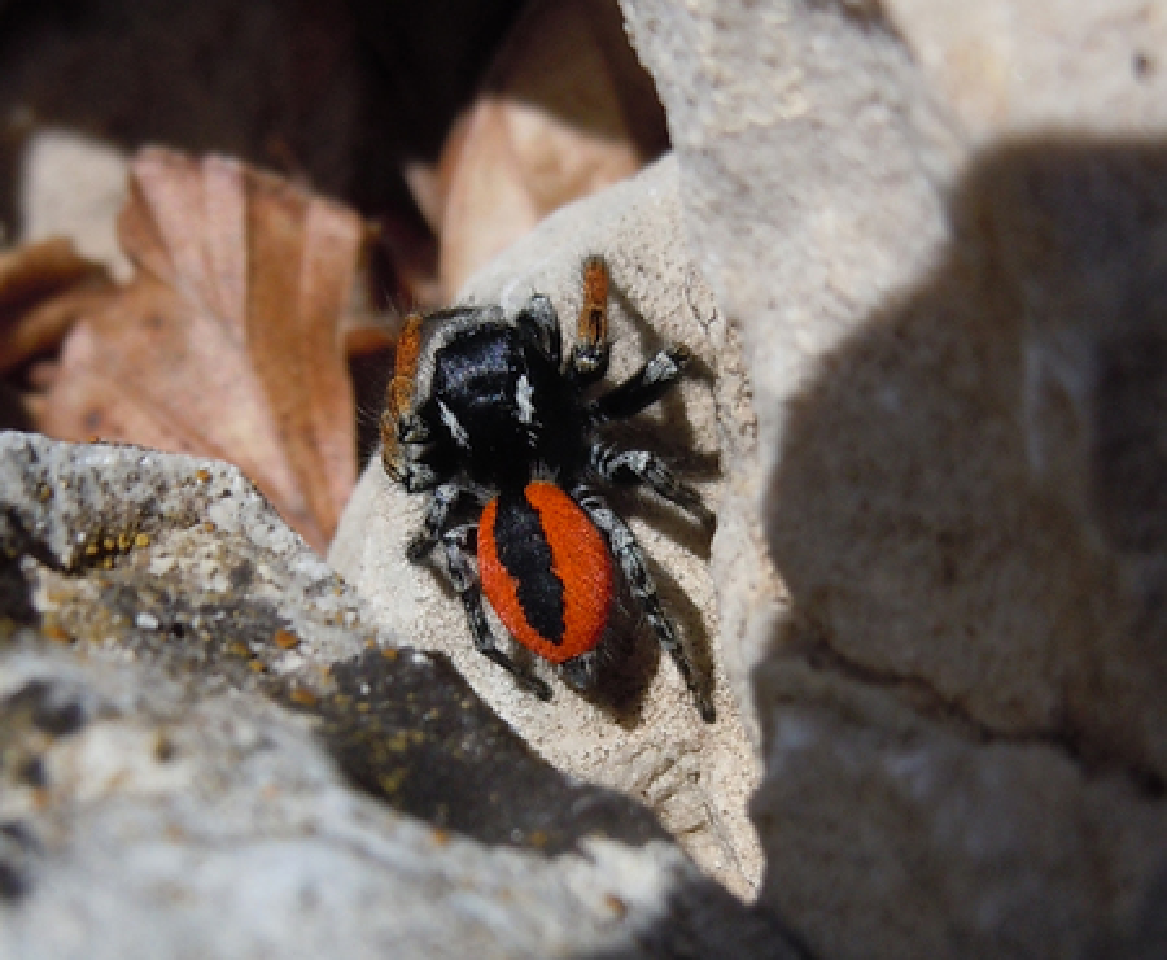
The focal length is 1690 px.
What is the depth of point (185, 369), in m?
0.046
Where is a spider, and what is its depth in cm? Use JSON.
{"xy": [532, 476], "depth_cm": 4.0}
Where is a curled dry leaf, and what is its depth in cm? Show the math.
Location: (224, 336)
Opposite edges: (177, 154), (317, 548)
Size in pixels = √((317 − 177)² + (548 − 154)²) = 418 px
Actual size ≈ 1.1 cm
Depth = focal length × actual size ÷ size in pixels = 1690 × 1.1 ÷ 418 = 4.4 cm
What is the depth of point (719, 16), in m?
0.030
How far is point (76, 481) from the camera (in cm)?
3.1
